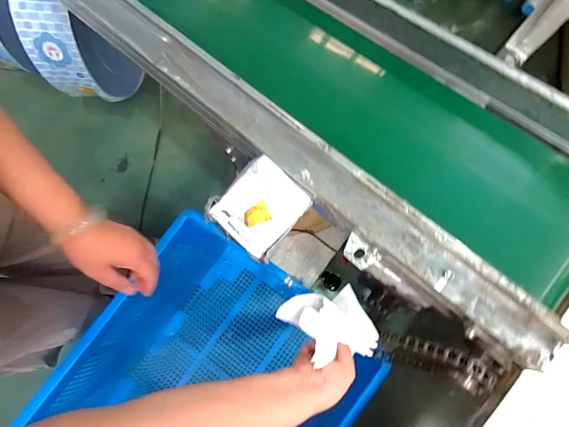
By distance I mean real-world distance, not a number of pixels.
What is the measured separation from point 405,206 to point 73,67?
3.689 feet

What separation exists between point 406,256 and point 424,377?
3.420 ft

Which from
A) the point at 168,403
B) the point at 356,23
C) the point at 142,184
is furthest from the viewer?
the point at 142,184

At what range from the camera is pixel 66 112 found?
1.350 m

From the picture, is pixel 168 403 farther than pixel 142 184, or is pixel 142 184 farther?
pixel 142 184

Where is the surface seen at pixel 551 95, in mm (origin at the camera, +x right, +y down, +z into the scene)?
(305, -135, 392)

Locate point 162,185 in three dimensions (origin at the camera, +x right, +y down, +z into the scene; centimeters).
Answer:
(-45.4, -10.5, 130.8)

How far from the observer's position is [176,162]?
4.450ft

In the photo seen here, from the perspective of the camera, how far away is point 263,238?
479 millimetres

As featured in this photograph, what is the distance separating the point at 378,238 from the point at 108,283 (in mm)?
350

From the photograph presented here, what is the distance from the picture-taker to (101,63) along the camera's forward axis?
3.915ft

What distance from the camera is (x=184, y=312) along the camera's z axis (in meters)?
1.249

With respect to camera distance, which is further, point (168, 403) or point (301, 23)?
point (301, 23)

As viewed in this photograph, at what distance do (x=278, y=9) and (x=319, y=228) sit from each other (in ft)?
2.409

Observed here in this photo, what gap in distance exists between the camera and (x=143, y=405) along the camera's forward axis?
35.8cm

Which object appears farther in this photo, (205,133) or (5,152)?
(205,133)

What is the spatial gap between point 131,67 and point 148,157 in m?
0.333

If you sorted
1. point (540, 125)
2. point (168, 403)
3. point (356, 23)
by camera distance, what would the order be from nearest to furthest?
point (168, 403) → point (540, 125) → point (356, 23)

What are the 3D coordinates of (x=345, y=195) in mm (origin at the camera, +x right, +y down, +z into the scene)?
(77, -23, 439)

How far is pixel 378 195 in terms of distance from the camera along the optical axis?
38.5cm

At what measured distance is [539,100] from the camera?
404mm

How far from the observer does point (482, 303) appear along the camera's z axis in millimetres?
383

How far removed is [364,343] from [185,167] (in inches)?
42.18
